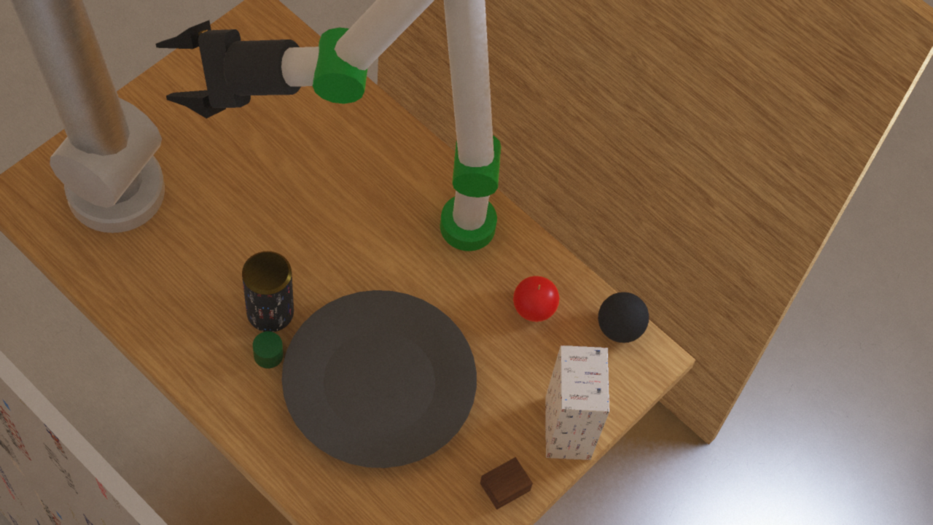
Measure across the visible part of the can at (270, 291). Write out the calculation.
Real size ≈ 6.4 cm
Endpoints: (244, 293), (292, 290)
Size in pixels = √((292 - 244)² + (293 - 290)²) = 48 px
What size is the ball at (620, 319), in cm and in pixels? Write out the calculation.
Real size ≈ 7.0 cm
Endpoints: (605, 335), (641, 299)
Size in pixels = √((641 - 605)² + (335 - 299)²) = 51 px
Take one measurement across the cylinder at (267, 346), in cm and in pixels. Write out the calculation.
Real size ≈ 4.9 cm
Endpoints: (266, 332), (269, 367)
Size in pixels = √((269 - 266)² + (367 - 332)²) = 35 px
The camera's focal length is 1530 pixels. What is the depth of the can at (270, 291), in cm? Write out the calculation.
Distance = focal length · real size / size in pixels = 1530 · 6.4 / 48 = 204.0 cm
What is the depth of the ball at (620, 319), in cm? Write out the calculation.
Distance = focal length · real size / size in pixels = 1530 · 7.0 / 51 = 210.0 cm
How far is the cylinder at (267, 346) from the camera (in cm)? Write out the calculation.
Distance = focal length · real size / size in pixels = 1530 · 4.9 / 35 = 214.2 cm
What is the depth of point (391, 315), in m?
2.14
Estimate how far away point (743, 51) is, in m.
2.10
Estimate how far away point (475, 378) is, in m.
2.09
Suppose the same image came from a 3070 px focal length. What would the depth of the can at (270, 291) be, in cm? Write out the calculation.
Distance = focal length · real size / size in pixels = 3070 · 6.4 / 48 = 409.3 cm
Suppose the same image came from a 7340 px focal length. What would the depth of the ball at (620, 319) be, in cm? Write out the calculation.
Distance = focal length · real size / size in pixels = 7340 · 7.0 / 51 = 1007.5 cm
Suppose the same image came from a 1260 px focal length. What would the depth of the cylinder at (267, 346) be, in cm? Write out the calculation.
Distance = focal length · real size / size in pixels = 1260 · 4.9 / 35 = 176.4 cm
